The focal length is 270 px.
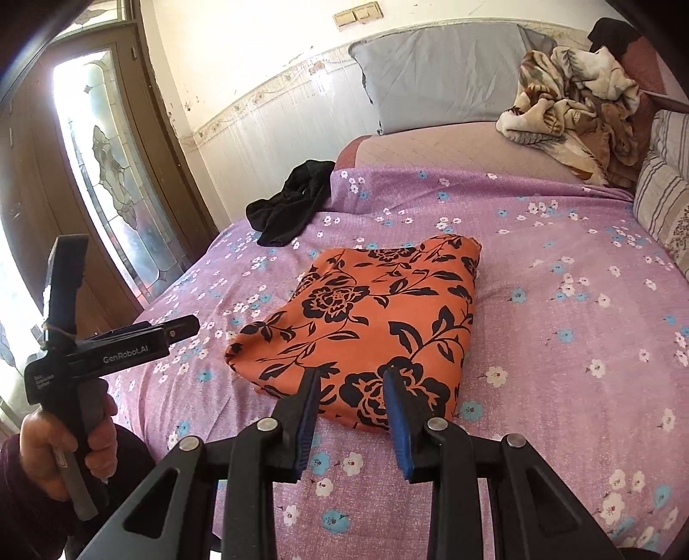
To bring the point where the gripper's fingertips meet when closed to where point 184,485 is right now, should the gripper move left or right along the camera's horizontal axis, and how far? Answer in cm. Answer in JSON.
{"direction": "left", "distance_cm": 4.5}

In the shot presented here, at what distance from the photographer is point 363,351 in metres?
0.230

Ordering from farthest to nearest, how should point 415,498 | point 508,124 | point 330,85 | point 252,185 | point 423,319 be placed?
point 252,185
point 330,85
point 508,124
point 423,319
point 415,498

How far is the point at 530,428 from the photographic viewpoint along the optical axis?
16.6cm

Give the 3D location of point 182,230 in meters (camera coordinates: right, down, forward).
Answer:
(-0.839, -0.367, 1.104)

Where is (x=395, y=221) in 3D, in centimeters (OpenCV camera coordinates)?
(10.1, -18.2, 56.4)

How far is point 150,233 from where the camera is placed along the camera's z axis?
3.103ft

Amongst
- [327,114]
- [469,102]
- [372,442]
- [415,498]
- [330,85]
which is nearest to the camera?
[415,498]

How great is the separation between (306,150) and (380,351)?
3.274ft

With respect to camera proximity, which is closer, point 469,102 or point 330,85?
point 469,102

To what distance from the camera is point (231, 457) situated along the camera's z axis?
0.060m

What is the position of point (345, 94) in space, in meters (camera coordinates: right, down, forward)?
(-0.015, -0.749, 0.731)

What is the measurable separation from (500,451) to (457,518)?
34 mm

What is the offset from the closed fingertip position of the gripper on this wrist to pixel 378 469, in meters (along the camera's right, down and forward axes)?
(0.023, 0.098, 0.056)

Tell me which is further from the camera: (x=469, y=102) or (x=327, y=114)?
(x=327, y=114)

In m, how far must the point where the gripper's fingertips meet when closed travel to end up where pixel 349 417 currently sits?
0.085

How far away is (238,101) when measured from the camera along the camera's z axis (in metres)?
0.849

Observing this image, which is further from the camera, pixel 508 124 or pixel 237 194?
pixel 237 194

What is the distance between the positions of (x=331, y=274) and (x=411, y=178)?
15.36 inches

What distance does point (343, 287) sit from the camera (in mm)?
328

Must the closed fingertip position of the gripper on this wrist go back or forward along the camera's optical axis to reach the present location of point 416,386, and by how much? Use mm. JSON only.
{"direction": "forward", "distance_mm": 59}

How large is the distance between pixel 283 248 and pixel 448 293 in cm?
49.6

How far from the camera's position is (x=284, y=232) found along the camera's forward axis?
0.693m

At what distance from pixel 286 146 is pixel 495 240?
0.937m

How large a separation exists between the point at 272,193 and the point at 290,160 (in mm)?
203

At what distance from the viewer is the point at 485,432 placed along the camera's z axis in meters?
0.182

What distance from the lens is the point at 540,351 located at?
8.65 inches
